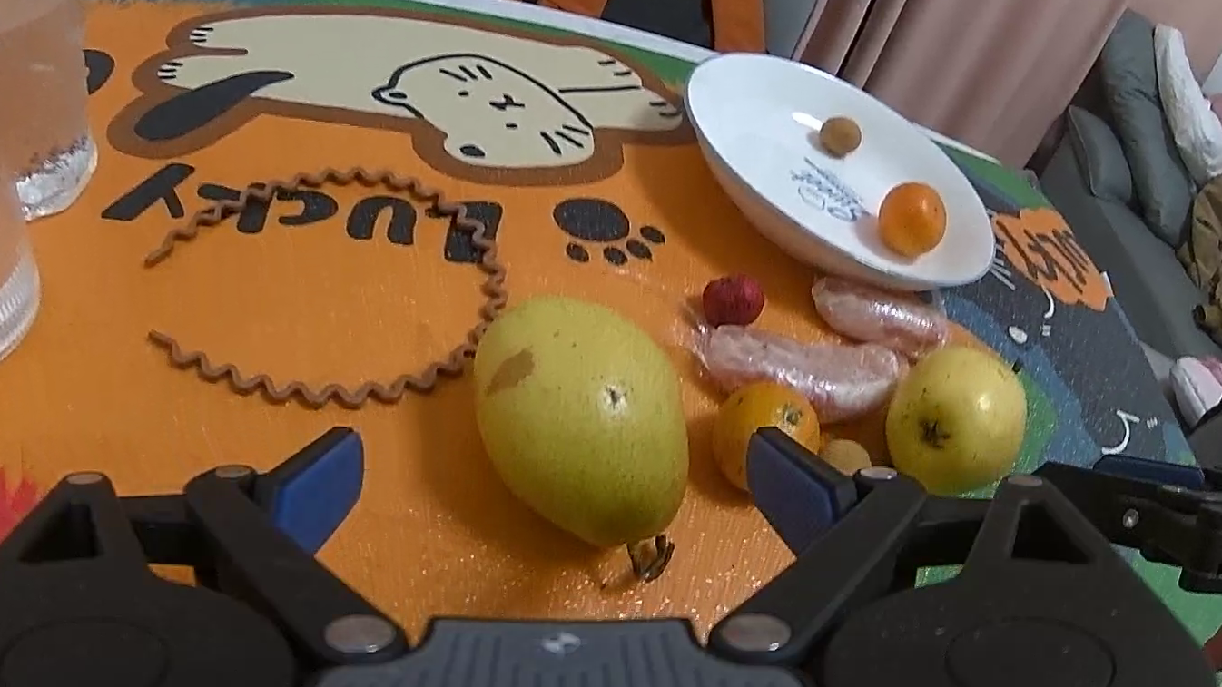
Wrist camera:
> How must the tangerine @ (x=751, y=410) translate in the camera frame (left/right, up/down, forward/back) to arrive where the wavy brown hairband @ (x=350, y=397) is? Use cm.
13.7 centimeters left, 0.5 centimeters up, 0.3 centimeters back
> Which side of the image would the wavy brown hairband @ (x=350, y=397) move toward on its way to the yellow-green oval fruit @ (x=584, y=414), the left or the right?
Right
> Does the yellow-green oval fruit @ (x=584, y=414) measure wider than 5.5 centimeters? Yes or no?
Yes
